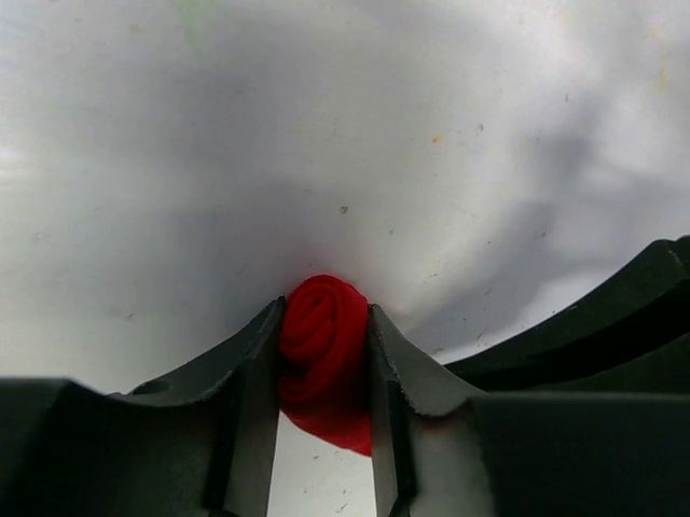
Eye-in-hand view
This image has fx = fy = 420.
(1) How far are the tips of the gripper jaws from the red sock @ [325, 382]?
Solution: My estimate: 3 centimetres.
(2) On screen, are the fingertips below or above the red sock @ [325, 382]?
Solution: The fingertips appear above the red sock @ [325, 382] in the picture.
